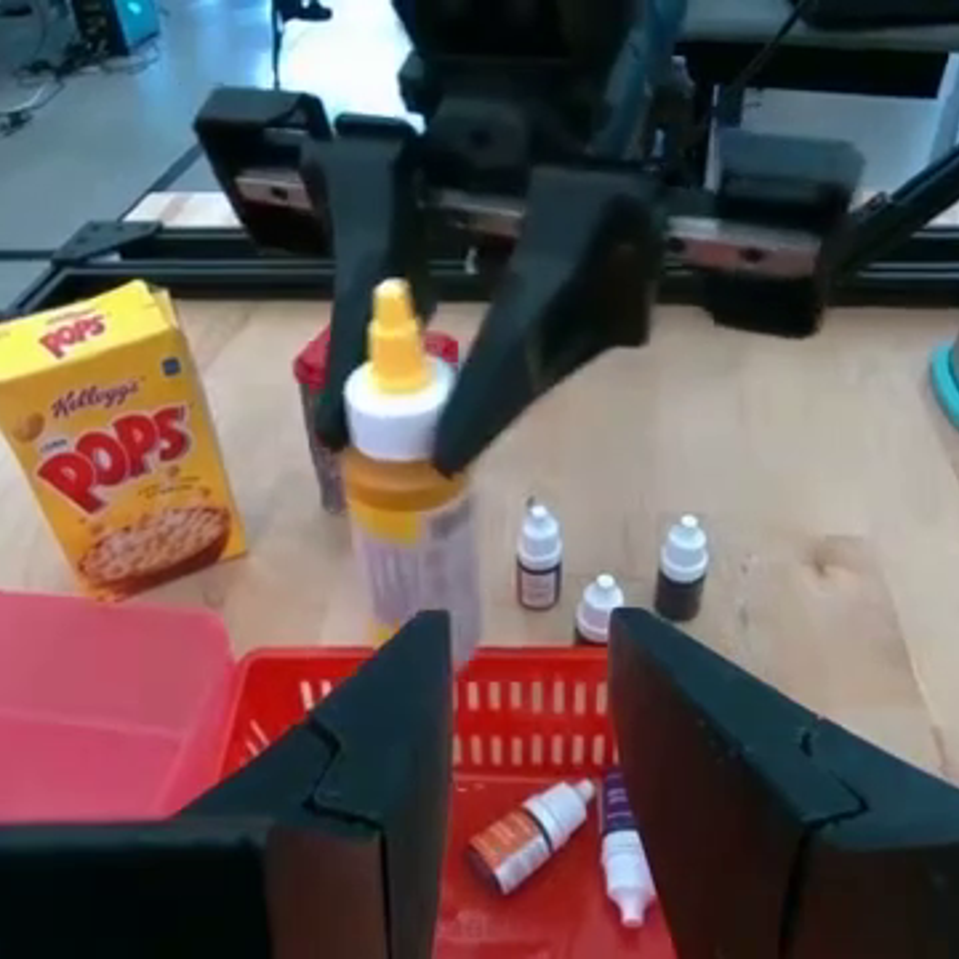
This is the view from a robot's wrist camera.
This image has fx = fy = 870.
Q1. What would you say the width of the yellow cereal box is? Use m. No need to be exact.
A1. 0.07 m

Q2. The yellow cereal box located at x=91, y=376 is how far from the yellow-capped bottle located at x=411, y=504? Use m. No need to be exact.
A2. 0.16 m

Q3. Let me know the depth of the yellow cereal box. Use m. No need to be exact.
A3. 0.31 m

